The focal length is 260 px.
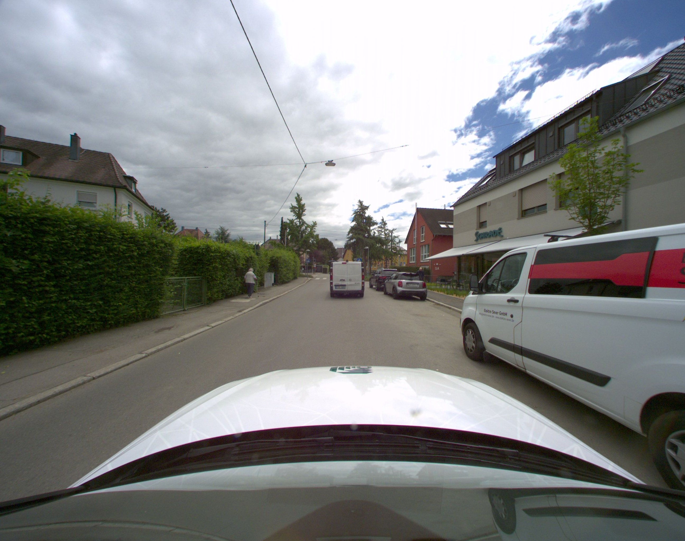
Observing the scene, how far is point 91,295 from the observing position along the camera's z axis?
5.56 m

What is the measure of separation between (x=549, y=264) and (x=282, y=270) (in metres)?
22.0

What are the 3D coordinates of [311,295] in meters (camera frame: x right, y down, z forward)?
(-2.06, 1.53, 14.77)

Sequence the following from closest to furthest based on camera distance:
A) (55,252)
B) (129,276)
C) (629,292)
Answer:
(629,292) < (55,252) < (129,276)

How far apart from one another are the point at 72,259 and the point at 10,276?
94cm

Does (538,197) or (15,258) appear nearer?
(15,258)

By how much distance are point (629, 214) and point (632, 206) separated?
29 centimetres

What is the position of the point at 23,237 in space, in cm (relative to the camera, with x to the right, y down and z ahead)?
(-530, -51, 419)

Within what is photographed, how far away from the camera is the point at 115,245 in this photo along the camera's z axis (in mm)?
5806

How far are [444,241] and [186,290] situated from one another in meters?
28.5

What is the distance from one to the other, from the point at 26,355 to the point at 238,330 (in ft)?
11.5

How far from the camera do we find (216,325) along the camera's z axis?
7343 millimetres

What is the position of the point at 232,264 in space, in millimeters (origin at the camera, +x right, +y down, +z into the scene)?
(-5503, -213, 12245)

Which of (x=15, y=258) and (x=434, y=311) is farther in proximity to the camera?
(x=434, y=311)

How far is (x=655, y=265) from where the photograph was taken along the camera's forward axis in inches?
78.9

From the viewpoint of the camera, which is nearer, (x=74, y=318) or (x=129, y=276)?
(x=74, y=318)

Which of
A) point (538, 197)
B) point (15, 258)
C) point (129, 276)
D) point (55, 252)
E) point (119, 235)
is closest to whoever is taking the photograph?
point (15, 258)

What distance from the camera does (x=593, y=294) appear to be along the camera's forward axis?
2413 millimetres

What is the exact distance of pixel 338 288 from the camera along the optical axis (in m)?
13.2

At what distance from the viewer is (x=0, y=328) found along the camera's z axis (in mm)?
4079

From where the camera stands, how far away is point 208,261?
10480 mm

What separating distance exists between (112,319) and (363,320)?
6.25m

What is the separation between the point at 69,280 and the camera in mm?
5040
